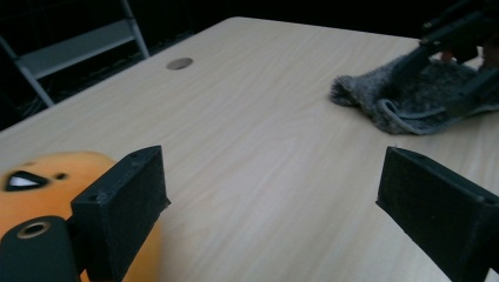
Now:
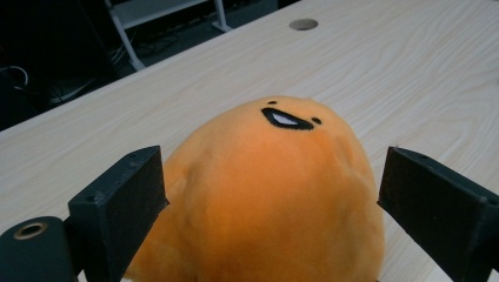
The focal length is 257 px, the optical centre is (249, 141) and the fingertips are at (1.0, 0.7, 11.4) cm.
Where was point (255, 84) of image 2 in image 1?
[121, 128]
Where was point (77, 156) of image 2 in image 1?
out of view
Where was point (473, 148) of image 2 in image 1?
[294, 161]
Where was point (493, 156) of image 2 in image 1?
[307, 166]
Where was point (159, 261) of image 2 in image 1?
out of view
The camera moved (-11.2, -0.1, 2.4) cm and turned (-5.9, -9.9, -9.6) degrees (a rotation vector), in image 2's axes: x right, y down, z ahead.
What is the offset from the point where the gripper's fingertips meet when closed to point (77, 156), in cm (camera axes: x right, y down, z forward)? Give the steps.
In image 1: out of view, so can't triangulate
Depth by eye ≈ 28.6 cm
Right of the camera ≈ -19.5 cm
Down from the camera ≈ 1.8 cm
Offset = (right, down, depth) - fingertips = (-19.5, 1.8, 28.6) - (1.0, 0.7, 11.4) = (-20.5, 1.1, 17.2) cm
Between the fingers? no
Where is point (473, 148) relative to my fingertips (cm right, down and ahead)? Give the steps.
In image 1: (294, 161)
Lens distortion: small
With the camera's turn undone = (294, 161) rotated by (5.9, 9.9, 9.6) degrees = (339, 146)
Shift in x = 339 - 473 = -134 px
Pixels from centre = 339 - 249 = 90 px
Depth = (focal length × move right - pixels from centre × move ahead) / shift = (257 × (-11.2) - 90 × 2.4) / (-134) = (-2878.4 - 216) / (-134) = -3094.4 / (-134) = 23.1 cm
Right of the camera ≈ 20.4 cm
Down from the camera ≈ 0.7 cm
Offset = (right, down, depth) - fingertips = (20.4, 0.7, 23.1) - (1.0, 0.7, 11.4) = (19.4, 0.0, 11.7) cm
Between the fingers? no
